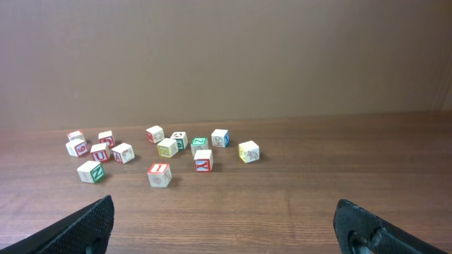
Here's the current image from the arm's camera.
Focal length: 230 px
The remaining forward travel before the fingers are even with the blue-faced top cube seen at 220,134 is 37.8cm.
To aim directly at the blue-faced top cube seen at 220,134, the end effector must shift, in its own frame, down.
